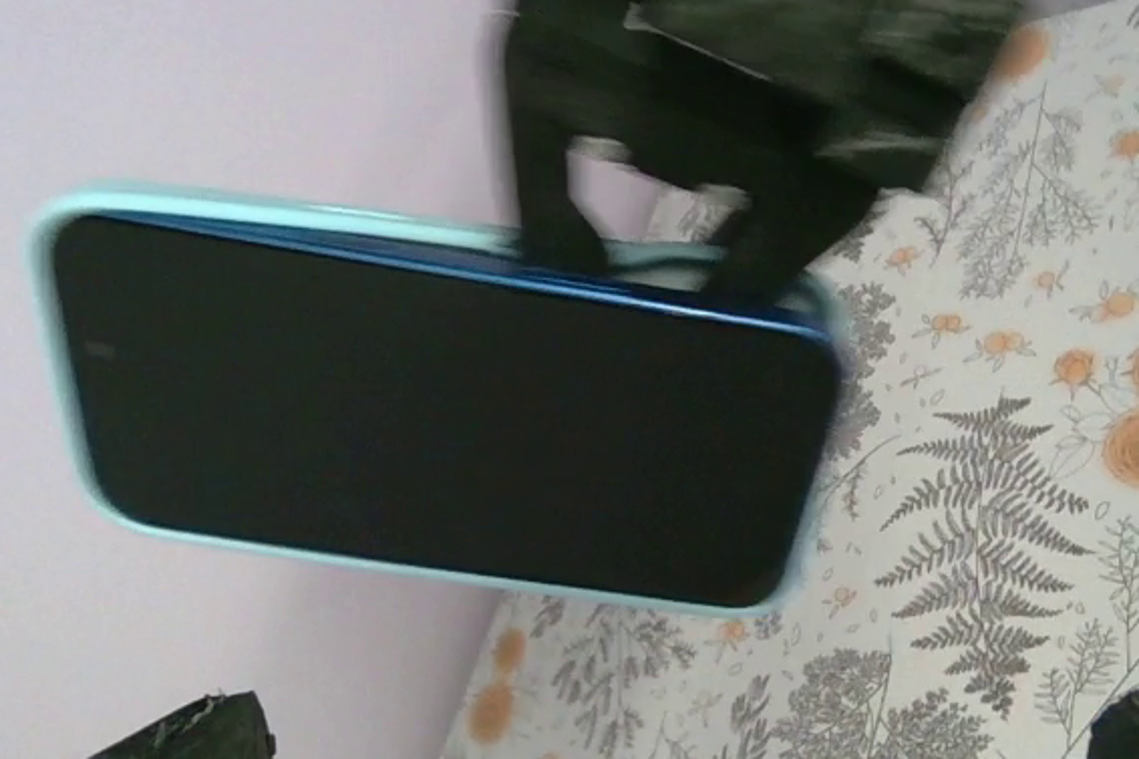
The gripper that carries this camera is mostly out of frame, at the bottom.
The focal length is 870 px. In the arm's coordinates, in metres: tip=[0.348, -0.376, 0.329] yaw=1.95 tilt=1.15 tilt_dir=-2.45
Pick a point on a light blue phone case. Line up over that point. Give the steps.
Light blue phone case: at (101, 198)
Spot straight below the gripper: below the image
Error right in the image ≈ -0.079 m
Error up in the image ≈ 0.090 m
Image right, in the arm's axes = (cos(yaw), sin(yaw)) = (cos(1.95), sin(1.95)) = (-0.370, 0.929)
Image up, in the arm's axes = (-sin(yaw), cos(yaw)) = (-0.929, -0.370)
Move = error right × image right + error up × image up = -0.079 × (-0.370, 0.929) + 0.090 × (-0.929, -0.370) = (-0.054, -0.107) m
New position = tip + move = (0.348, -0.376) + (-0.054, -0.107) = (0.294, -0.483) m
Length of the move = √((-0.054)² + (-0.107)²) = 0.120 m
Lined up before the move (within 0.02 m)? 0.120 ≥ 0.02, so no
